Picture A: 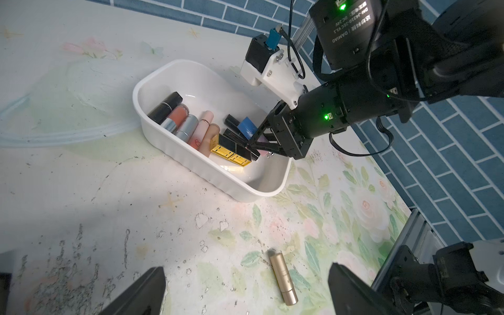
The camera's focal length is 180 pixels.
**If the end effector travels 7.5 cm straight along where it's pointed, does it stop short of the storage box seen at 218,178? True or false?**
True.

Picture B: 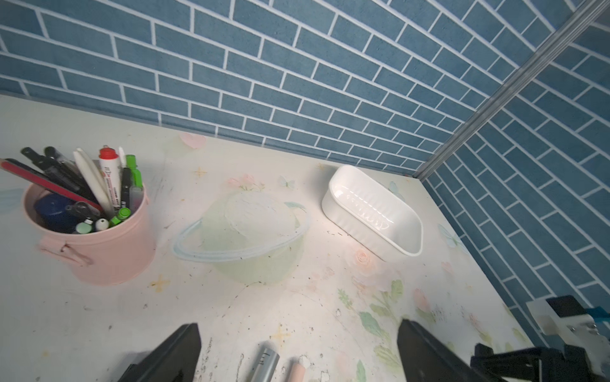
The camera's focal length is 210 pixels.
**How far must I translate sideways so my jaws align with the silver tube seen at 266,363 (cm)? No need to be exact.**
Left 4 cm.

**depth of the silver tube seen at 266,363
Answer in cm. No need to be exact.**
28 cm.

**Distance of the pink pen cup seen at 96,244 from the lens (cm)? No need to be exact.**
21 cm.

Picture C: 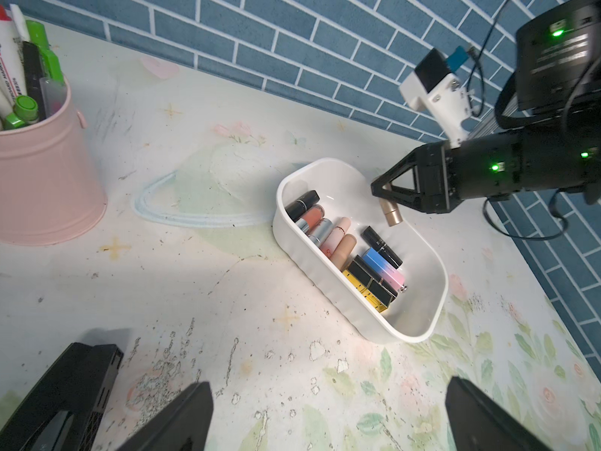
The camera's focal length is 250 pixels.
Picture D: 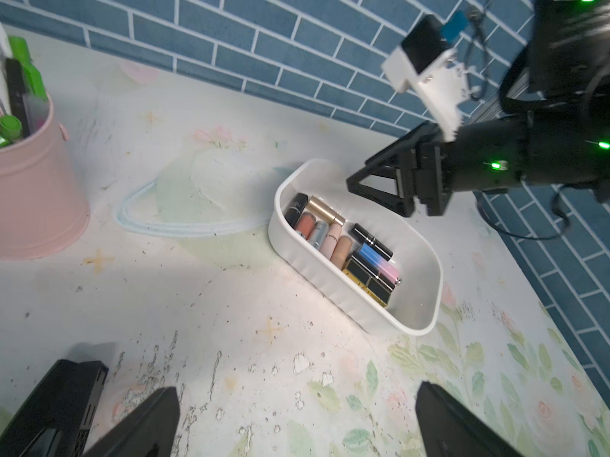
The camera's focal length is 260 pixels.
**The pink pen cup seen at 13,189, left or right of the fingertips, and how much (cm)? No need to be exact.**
Left 20 cm.

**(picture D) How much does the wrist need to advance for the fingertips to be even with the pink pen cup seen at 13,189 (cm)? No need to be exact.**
11 cm.

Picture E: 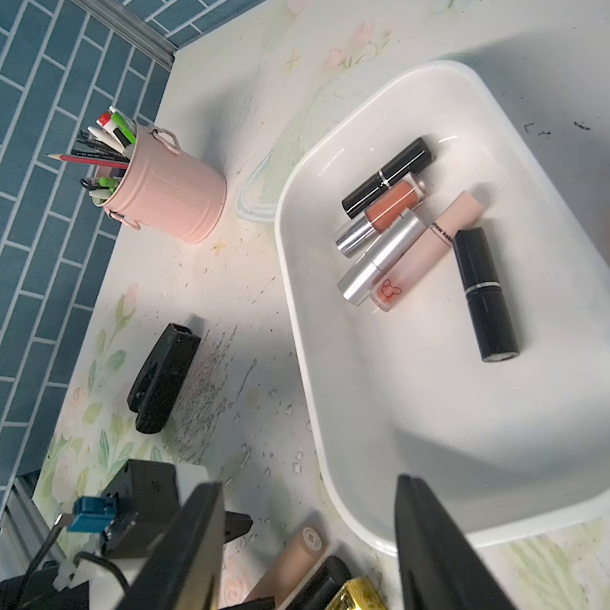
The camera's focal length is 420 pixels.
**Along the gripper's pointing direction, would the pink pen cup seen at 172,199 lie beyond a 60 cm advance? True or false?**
False.

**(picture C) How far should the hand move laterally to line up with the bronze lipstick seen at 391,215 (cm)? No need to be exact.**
Right 8 cm.

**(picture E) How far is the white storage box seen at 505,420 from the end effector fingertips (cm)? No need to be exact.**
19 cm.

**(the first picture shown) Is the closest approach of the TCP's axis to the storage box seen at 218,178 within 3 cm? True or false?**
False.

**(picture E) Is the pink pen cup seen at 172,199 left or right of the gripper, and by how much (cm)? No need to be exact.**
Left 14 cm.

